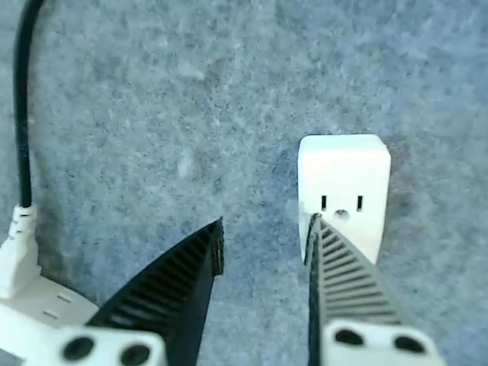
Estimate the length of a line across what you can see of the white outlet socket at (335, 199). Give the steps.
True span ~ 3.3 cm
Endpoints: (298, 199), (386, 199)
Apparent span = 386 - 298 = 88 px
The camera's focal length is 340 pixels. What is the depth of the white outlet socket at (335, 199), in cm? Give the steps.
Depth = focal length * true span / apparent span = 340 * 3.3 / 88 = 12.8 cm
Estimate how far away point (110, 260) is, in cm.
16.5
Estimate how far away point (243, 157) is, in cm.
13.9
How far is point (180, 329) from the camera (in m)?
0.086
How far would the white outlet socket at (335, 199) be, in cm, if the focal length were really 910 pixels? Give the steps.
Depth = focal length * true span / apparent span = 910 * 3.3 / 88 = 34.1 cm
